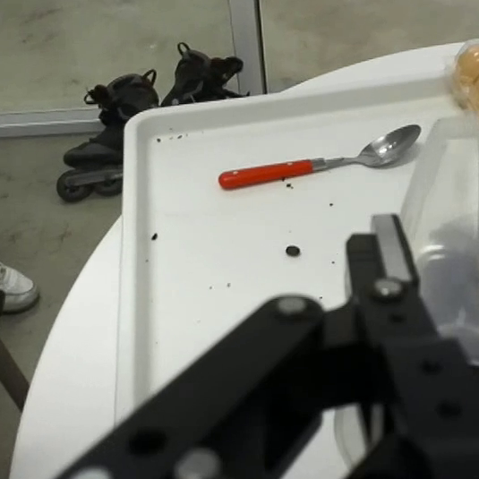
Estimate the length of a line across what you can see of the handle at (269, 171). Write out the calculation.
Physical size ≈ 8.7 cm
Edge pixels: (218, 182), (312, 163)
Apparent size = √((312 - 218)² + (182 - 163)²) = 96 px
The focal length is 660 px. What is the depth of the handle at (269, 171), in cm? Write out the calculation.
Depth = focal length · physical size / apparent size = 660 · 8.7 / 96 = 59.8 cm
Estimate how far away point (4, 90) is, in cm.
200.9
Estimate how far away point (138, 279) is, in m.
0.496
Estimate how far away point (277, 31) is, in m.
2.342
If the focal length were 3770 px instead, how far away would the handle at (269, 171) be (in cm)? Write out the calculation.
Depth = focal length · physical size / apparent size = 3770 · 8.7 / 96 = 341.7 cm
